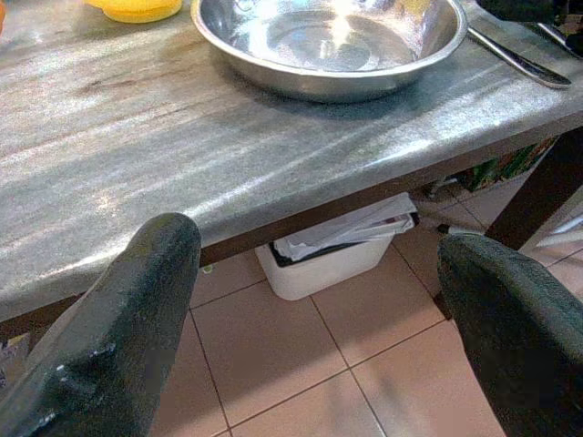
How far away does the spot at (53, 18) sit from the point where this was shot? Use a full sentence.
The camera is separated from the spot at (53, 18) by 10.1 in.

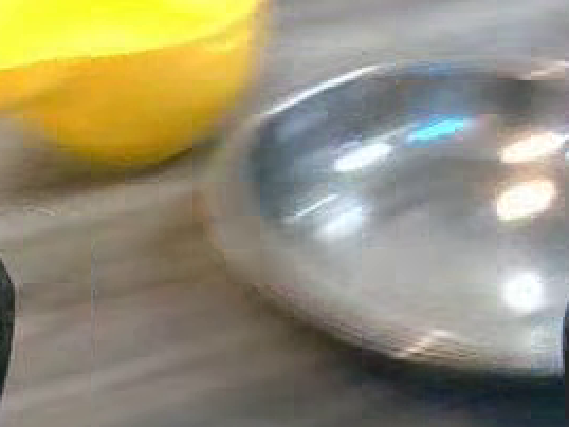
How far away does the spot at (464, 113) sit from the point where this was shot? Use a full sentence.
The camera is separated from the spot at (464, 113) by 11.8 in.

